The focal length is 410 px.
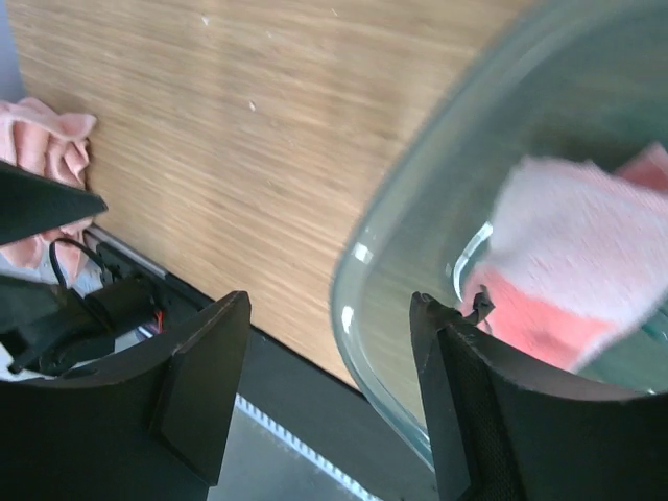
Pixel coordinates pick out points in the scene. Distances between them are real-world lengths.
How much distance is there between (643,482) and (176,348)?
0.271ft

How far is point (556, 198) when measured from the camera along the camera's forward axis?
0.566ft

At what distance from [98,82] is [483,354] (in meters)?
0.474

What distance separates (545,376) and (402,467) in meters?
0.337

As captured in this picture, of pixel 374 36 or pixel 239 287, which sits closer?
pixel 374 36

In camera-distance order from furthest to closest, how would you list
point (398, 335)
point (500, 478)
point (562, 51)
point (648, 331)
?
point (398, 335) > point (648, 331) > point (562, 51) > point (500, 478)

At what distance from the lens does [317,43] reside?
10.62 inches

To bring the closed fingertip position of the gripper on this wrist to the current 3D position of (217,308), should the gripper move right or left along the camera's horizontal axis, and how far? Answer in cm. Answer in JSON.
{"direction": "left", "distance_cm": 3.3}

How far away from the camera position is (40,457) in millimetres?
50

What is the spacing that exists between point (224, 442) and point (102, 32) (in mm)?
422

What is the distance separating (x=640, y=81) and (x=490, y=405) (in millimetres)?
191

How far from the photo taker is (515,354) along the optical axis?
9.1cm

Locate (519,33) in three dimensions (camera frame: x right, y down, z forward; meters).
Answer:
(0.094, -0.111, 0.207)

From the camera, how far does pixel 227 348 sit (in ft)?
0.396

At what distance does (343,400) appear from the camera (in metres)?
0.378

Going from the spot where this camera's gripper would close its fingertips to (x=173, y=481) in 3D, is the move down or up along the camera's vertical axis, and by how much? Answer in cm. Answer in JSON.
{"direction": "down", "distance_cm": 3.0}

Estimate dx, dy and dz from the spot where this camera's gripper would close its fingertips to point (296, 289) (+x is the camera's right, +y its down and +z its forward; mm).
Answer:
(-31, 17, 214)

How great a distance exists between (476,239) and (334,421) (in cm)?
23.7

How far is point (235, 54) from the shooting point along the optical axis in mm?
310

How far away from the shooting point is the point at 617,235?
0.525 ft

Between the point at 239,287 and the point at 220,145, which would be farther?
the point at 239,287

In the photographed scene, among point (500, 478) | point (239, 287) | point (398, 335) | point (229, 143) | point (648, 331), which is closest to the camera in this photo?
point (500, 478)

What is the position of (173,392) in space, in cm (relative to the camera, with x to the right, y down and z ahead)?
(-3.3, 2.9, 8.2)

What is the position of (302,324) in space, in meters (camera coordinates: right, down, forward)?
(-0.031, 0.068, 0.376)

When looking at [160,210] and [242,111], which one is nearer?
[242,111]

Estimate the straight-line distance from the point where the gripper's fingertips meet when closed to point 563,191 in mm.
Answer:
110

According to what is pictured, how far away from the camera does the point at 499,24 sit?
0.210 metres
